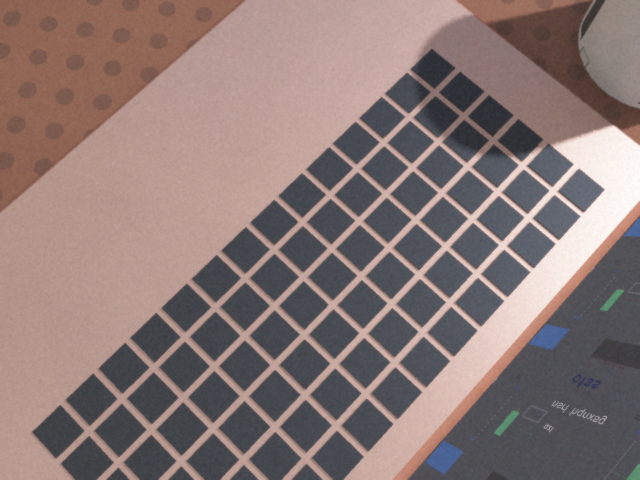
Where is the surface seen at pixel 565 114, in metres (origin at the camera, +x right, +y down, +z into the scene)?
(0.122, -0.062, 0.375)

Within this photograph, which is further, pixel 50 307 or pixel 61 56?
pixel 61 56

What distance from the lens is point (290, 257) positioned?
1.149 ft

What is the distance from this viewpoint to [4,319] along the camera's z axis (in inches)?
13.44

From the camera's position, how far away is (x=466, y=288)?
348mm

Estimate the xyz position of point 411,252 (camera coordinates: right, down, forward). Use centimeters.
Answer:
(4.3, 0.6, 35.1)

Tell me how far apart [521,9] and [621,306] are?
0.599 feet

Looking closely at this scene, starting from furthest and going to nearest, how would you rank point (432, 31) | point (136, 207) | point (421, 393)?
point (432, 31)
point (136, 207)
point (421, 393)

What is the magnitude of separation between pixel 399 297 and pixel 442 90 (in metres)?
0.109

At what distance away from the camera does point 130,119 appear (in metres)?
0.372

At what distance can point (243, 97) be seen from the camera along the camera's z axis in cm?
37.6

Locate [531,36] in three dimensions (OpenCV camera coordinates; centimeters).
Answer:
(11.3, -10.9, 40.1)

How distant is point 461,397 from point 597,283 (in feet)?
0.255

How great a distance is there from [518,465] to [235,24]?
0.253 meters

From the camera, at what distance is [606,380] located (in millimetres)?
277

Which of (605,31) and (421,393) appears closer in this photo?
(421,393)

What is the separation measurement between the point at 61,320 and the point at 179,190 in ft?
0.264

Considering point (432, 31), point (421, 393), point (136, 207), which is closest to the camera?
point (421, 393)

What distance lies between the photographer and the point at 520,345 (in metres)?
0.335

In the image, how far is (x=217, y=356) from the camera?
336mm

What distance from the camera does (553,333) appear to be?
0.323 meters

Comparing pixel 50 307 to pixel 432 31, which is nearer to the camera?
pixel 50 307

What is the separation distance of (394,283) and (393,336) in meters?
0.025
